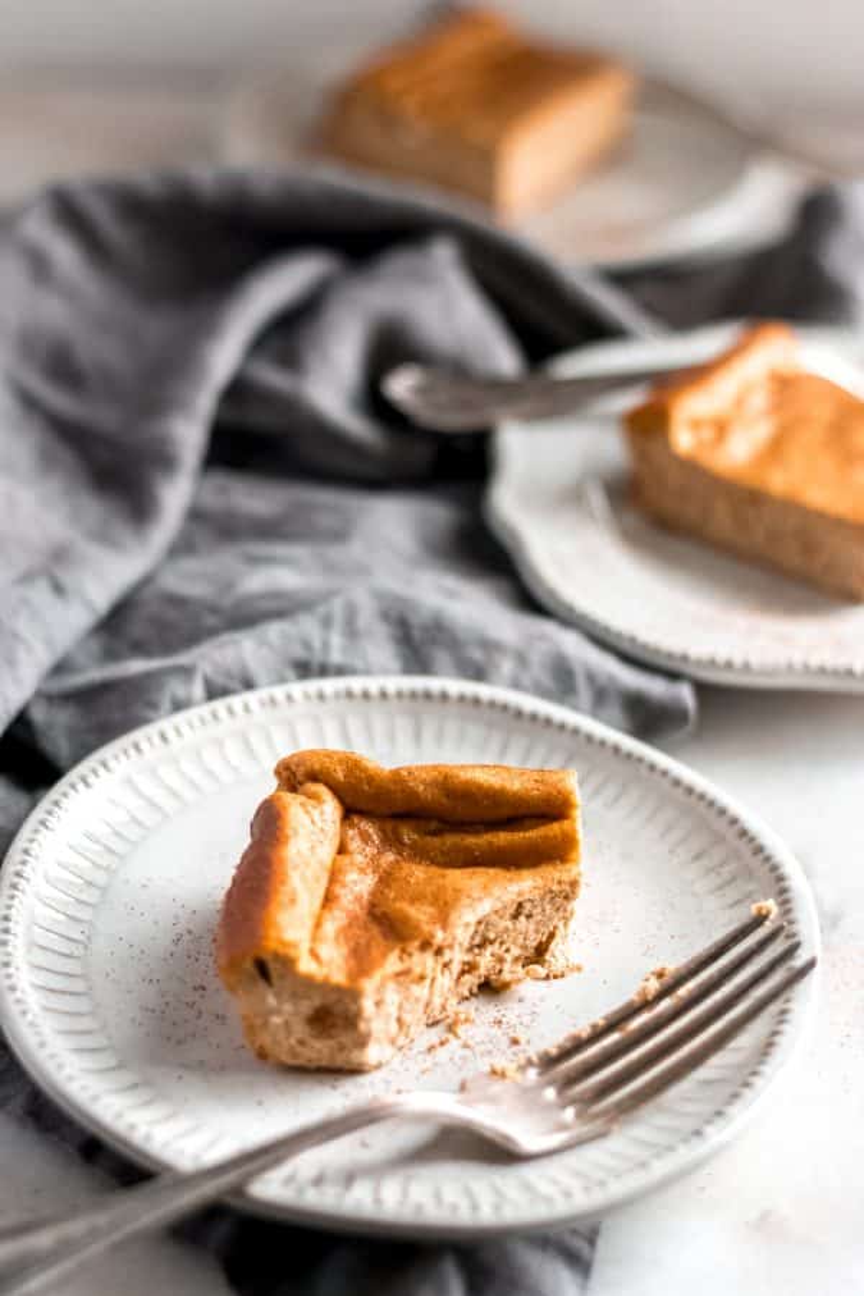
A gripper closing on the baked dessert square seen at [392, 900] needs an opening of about 7.4 cm.
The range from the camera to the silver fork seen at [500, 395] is 71.1 cm.
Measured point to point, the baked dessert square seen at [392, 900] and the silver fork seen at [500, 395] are 23.3 cm apart.
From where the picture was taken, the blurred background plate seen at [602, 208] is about 85.7 cm away.
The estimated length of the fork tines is 5.2 cm.
